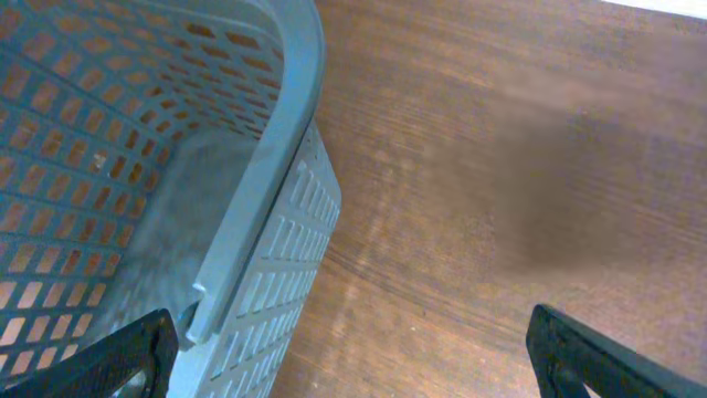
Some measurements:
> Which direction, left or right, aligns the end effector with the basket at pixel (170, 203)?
I'd say left.
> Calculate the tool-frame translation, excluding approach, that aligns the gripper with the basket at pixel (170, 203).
Shift 226 millimetres to the left and 125 millimetres down.
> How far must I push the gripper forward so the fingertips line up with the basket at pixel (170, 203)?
320 millimetres.
